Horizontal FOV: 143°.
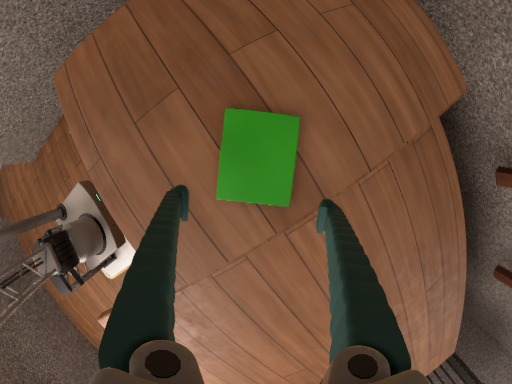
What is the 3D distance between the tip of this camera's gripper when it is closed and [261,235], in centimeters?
9.3

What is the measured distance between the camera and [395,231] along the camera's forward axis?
0.488m

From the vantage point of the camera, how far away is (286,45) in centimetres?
31.5

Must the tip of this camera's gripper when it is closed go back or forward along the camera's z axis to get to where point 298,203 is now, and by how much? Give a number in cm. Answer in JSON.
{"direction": "forward", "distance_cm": 6.3}

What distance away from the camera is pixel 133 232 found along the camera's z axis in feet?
1.213

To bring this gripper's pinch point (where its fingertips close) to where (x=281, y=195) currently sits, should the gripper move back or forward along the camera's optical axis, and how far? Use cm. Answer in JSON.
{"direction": "forward", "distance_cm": 5.2}

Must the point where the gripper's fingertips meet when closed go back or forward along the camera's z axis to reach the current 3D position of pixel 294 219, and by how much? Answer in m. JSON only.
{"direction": "forward", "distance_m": 0.068}

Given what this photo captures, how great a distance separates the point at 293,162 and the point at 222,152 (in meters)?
0.122

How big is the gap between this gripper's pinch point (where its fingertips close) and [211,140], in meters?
0.141

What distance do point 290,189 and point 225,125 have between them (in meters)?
0.156

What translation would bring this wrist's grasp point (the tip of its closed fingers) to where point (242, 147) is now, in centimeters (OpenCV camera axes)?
(-1.9, -9.7, 3.7)

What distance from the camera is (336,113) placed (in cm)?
33.9

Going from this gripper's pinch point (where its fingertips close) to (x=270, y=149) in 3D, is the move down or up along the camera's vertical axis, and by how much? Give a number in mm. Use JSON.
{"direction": "up", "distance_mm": 94}

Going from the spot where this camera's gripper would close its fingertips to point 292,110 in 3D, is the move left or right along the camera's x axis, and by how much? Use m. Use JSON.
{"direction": "right", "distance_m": 0.067}

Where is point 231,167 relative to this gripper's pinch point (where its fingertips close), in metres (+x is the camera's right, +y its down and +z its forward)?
(-0.038, -0.064, 0.042)

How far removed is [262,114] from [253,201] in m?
0.150

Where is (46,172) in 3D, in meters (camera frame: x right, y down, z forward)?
(-1.891, -0.176, 1.159)

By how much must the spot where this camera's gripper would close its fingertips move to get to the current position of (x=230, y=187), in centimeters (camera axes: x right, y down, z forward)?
(-4.0, -3.0, 4.8)

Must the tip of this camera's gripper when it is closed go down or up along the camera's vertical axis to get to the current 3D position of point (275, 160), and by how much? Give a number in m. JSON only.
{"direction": "up", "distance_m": 0.076}

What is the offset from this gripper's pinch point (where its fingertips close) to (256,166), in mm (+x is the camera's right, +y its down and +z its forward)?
(4, -66, 43)
